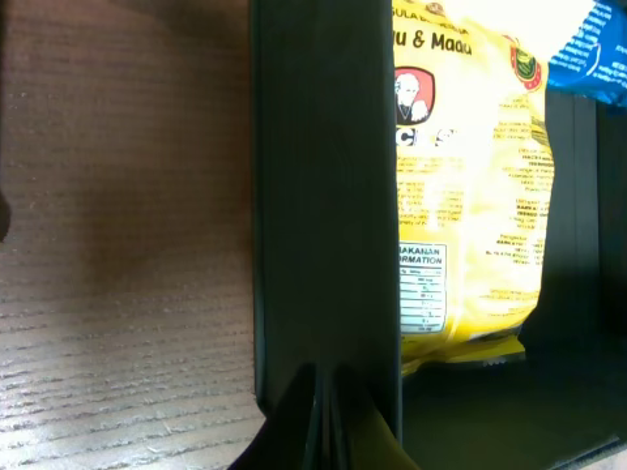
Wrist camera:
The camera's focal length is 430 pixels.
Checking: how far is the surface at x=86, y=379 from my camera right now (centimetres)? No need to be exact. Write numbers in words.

thirteen centimetres

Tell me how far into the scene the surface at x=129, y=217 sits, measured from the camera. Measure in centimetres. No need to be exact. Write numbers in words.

fourteen centimetres

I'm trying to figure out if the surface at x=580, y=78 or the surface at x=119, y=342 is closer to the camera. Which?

the surface at x=119, y=342

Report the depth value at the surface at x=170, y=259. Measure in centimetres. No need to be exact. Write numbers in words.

fourteen centimetres

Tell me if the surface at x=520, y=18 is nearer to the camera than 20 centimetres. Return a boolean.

true

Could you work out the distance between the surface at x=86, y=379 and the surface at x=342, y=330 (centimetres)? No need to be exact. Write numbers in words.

nine centimetres

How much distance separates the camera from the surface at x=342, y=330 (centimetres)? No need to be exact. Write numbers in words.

ten centimetres

